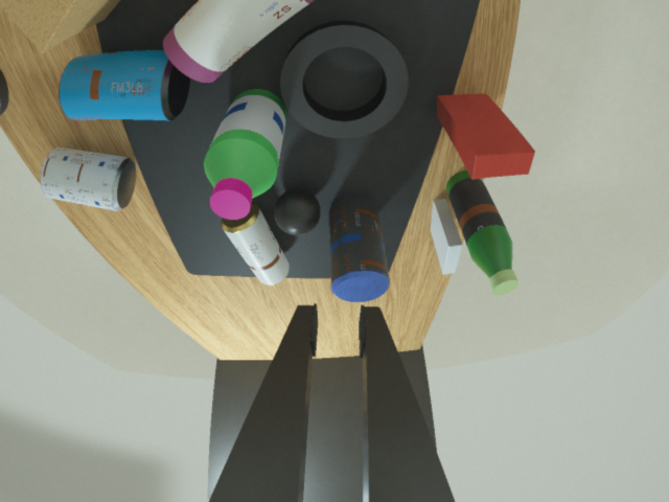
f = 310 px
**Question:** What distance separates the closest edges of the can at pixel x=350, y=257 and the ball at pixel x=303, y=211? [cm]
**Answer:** 1.6

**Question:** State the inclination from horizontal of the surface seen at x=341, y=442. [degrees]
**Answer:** 90

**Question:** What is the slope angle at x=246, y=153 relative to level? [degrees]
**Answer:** 57

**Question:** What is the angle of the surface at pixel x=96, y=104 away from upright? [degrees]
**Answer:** 85

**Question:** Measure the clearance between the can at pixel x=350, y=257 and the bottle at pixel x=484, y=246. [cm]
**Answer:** 9.5

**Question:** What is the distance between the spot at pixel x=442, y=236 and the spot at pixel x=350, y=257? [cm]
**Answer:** 13.2

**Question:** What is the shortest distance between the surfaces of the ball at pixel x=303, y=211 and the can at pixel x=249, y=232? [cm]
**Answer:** 1.9

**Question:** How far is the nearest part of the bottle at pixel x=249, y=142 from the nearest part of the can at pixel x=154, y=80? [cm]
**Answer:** 4.2

